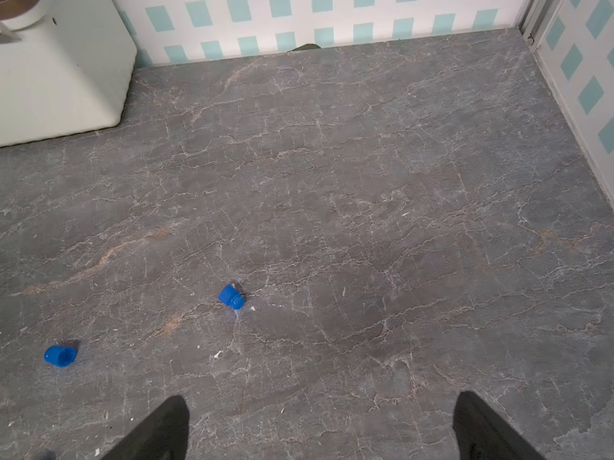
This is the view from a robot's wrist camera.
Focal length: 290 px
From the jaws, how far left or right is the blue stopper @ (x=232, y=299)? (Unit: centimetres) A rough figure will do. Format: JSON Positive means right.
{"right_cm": -8}
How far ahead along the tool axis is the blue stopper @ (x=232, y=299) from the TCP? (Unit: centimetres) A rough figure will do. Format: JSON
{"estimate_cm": 16}
